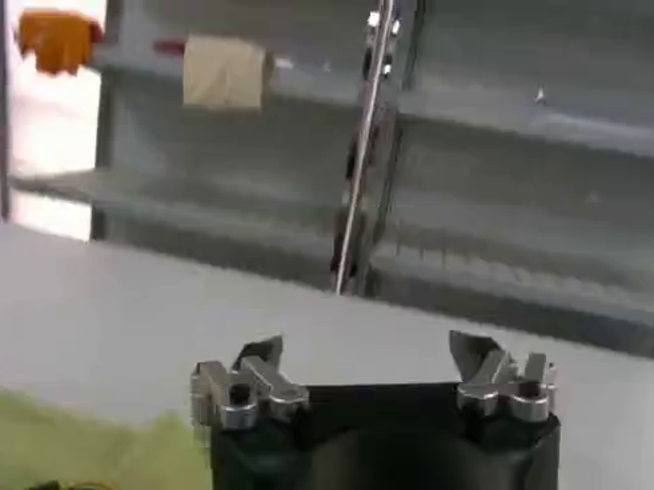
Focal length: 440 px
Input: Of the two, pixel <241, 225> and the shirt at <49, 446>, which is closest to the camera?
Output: shirt at <49, 446>
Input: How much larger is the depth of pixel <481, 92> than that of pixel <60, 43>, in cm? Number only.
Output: 18.4
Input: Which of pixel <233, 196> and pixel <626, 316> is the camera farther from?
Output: pixel <233, 196>
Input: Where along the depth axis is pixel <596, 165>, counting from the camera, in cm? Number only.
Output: 123.1
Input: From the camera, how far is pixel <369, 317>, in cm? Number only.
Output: 54.8
